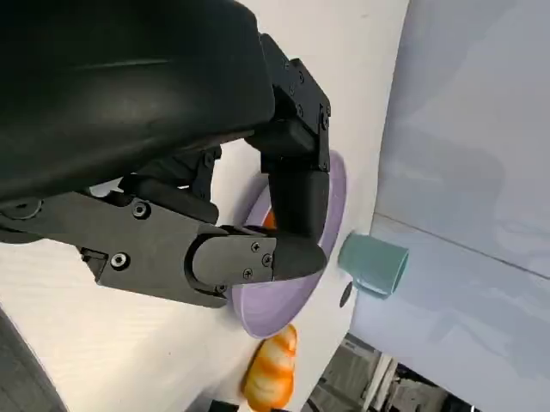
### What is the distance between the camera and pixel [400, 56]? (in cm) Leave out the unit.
50.1

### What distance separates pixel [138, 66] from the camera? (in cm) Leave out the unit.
5.7

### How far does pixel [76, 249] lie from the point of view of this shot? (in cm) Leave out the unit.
15.8

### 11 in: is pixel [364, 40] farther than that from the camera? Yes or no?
yes

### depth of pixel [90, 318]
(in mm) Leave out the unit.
179

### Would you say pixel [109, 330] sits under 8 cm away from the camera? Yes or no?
no

